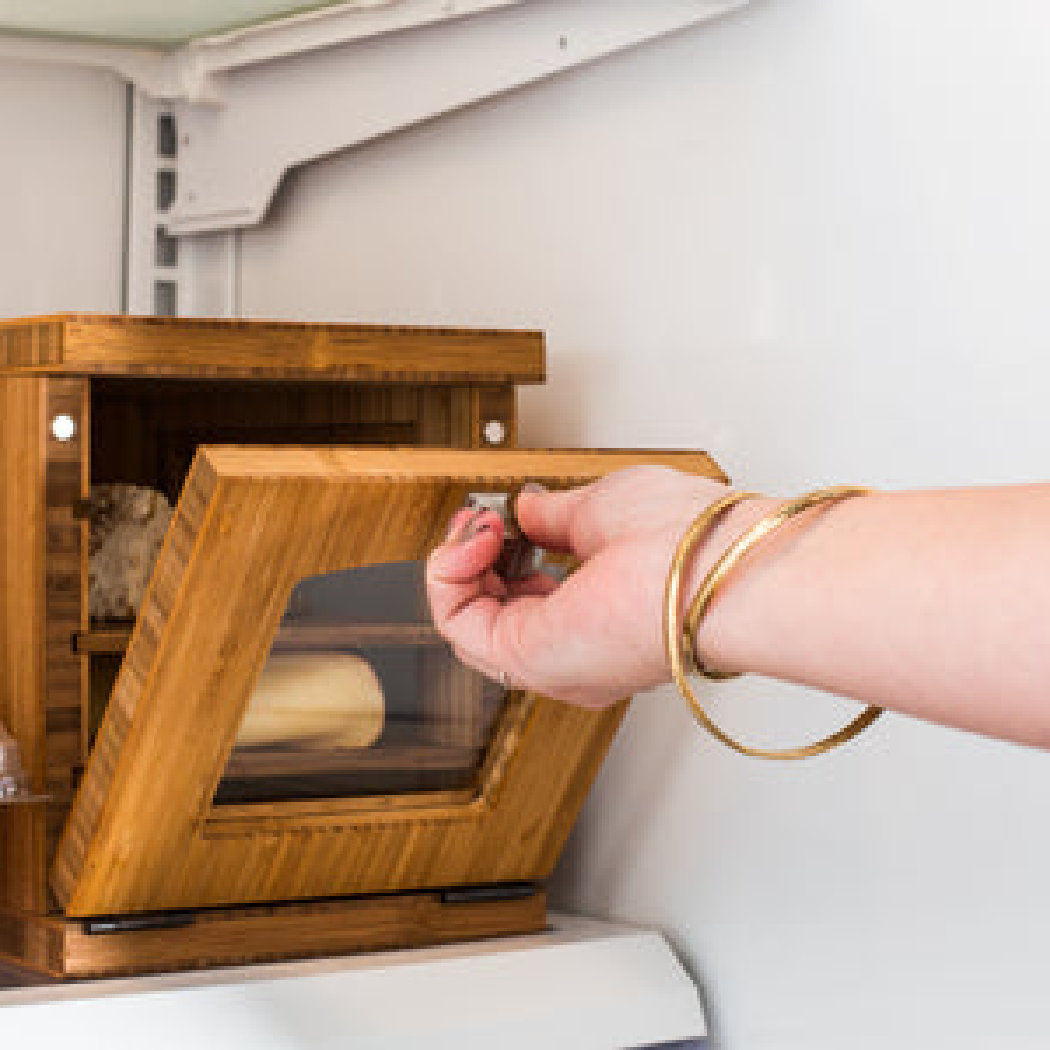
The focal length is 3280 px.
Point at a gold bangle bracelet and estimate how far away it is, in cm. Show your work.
Location: (708, 589)
Edge pixels: (726, 498), (747, 754)
Apparent size = sqrt((747 - 726)^2 + (754 - 498)^2) = 257 px
Actual size: about 7.7 cm
Depth = focal length * actual size / apparent size = 3280 * 7.7 / 257 = 98.3 cm
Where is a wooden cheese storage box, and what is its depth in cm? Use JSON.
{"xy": [229, 638], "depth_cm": 116.1}
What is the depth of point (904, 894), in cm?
122.1
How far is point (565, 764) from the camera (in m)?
1.28
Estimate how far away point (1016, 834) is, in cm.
117.6
